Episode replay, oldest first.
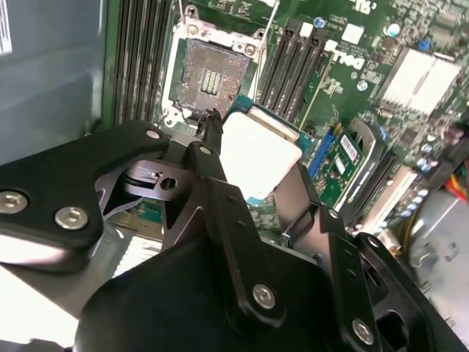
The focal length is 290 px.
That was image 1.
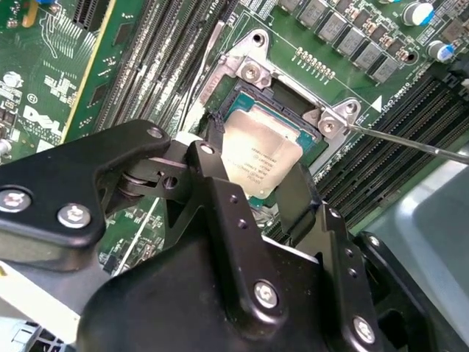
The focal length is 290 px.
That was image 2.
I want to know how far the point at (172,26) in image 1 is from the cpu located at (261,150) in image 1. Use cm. 14.2 cm
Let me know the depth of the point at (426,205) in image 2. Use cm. 16.0 cm
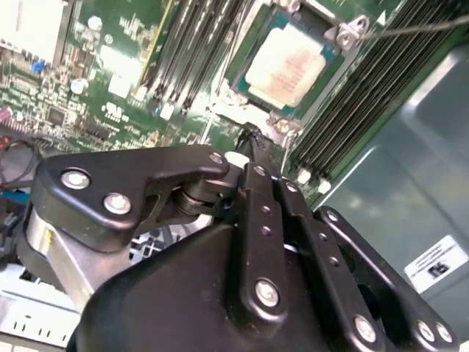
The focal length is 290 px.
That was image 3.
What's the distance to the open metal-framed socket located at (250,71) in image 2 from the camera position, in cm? 13.3 cm
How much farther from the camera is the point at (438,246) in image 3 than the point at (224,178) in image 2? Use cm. 4.6 cm
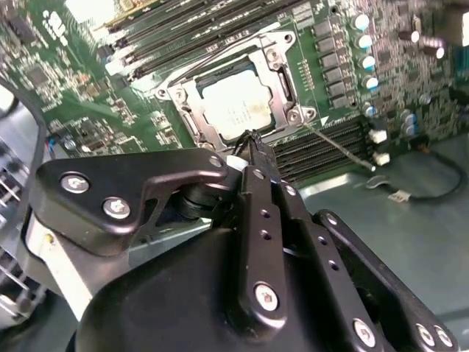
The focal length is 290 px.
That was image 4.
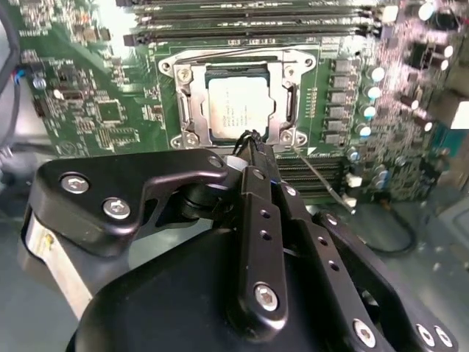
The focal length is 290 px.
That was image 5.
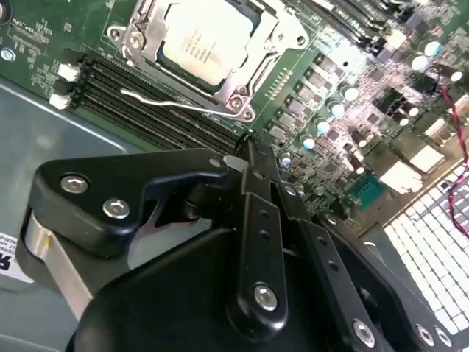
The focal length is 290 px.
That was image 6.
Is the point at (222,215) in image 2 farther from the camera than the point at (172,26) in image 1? no
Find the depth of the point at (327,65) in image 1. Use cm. 22.8 cm
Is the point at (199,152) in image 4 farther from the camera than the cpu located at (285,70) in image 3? no
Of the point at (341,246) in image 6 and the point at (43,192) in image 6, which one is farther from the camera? the point at (341,246) in image 6
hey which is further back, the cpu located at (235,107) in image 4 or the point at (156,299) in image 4 the cpu located at (235,107) in image 4
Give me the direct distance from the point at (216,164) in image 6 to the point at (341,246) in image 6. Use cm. 5.6 cm
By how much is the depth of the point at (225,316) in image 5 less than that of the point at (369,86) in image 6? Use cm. 12.2 cm
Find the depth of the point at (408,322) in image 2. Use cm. 9.1 cm
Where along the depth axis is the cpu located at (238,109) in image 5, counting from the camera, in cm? 20.1 cm
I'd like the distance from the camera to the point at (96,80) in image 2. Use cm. 12.1 cm
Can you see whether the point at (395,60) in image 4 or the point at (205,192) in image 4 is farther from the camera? the point at (395,60) in image 4
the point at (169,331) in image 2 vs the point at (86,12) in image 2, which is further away the point at (86,12) in image 2
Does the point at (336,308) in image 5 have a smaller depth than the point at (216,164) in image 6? yes
